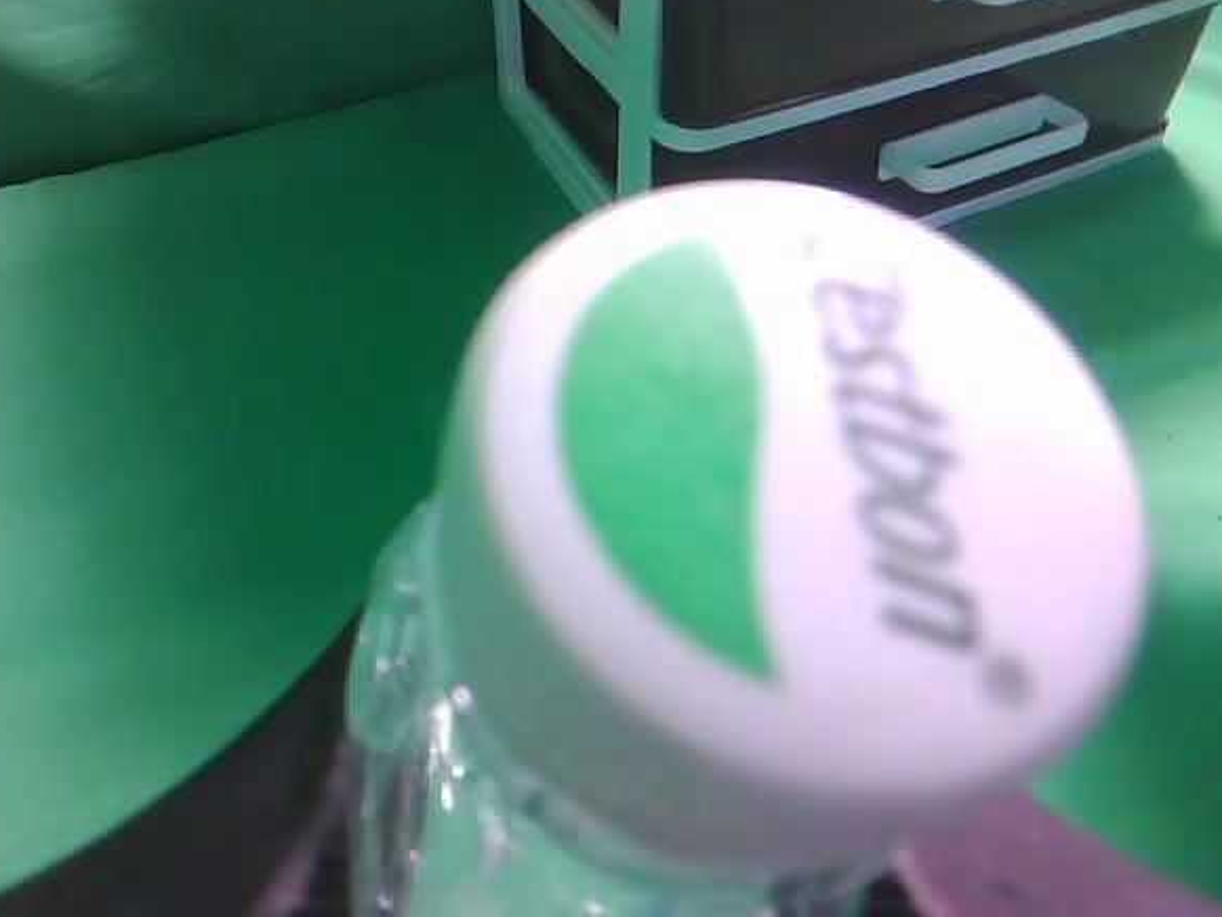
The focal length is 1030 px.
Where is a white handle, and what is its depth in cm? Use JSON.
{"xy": [922, 160], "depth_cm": 49.3}
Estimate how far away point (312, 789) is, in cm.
7.4
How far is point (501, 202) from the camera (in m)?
0.582
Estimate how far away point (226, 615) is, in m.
0.402
